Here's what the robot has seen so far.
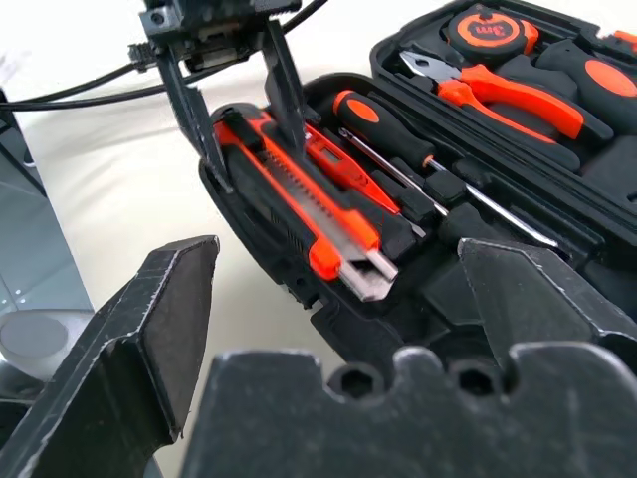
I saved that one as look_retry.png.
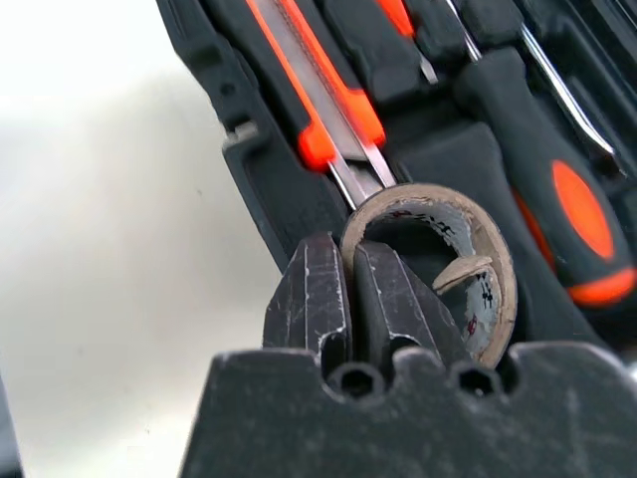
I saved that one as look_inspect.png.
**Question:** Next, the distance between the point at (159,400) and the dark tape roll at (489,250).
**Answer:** 112 mm.

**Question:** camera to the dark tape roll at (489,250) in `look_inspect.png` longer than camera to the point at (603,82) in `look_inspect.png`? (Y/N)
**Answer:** N.

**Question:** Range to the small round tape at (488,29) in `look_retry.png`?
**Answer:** 297 mm.

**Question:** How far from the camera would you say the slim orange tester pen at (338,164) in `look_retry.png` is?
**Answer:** 243 mm.

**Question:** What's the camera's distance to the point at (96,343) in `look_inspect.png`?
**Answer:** 133 mm.

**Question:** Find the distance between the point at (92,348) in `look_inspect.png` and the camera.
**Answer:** 133 mm.

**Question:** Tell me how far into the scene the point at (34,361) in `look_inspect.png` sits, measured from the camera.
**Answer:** 132 mm.

